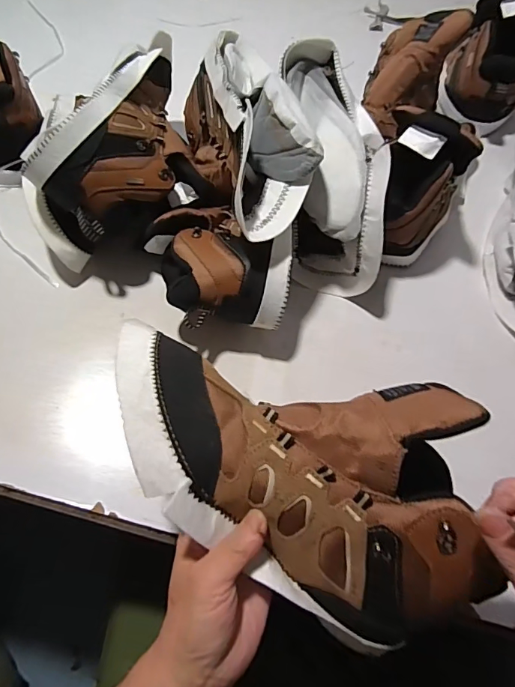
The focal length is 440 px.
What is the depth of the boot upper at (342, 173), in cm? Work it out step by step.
Endpoints: (329, 39), (344, 298)
Physical span ~ 29.2 cm
Apparent span = sqrt((344 - 329)**2 + (298 - 39)**2) = 259 px
Distance = focal length * physical span / apparent span = 440 * 29.2 / 259 = 49.6 cm
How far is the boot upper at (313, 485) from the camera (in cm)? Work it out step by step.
Endpoints: (124, 327), (504, 589)
Physical span ~ 31.0 cm
Apparent span = sqrt((504 - 124)**2 + (589 - 327)**2) = 462 px
Distance = focal length * physical span / apparent span = 440 * 31.0 / 462 = 29.5 cm
